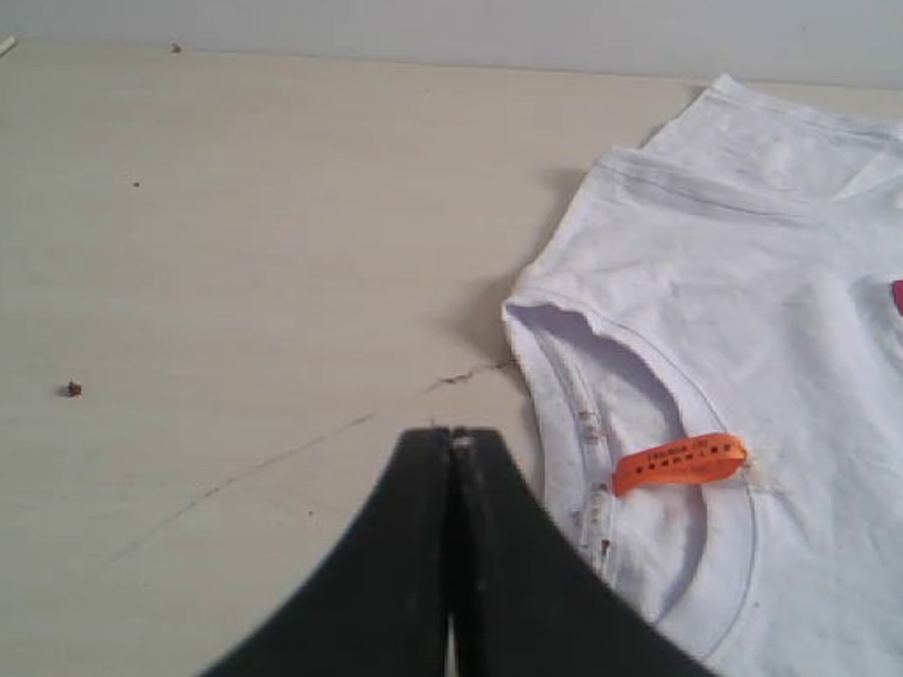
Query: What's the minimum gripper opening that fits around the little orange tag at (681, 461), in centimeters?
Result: 1.5 centimeters.
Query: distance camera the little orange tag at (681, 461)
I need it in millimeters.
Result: 326 millimeters.
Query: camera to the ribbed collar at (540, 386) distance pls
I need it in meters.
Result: 0.382 meters.
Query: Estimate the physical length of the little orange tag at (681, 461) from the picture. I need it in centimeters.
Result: 5.0 centimeters.
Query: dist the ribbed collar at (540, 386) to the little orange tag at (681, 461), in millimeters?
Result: 75 millimeters.
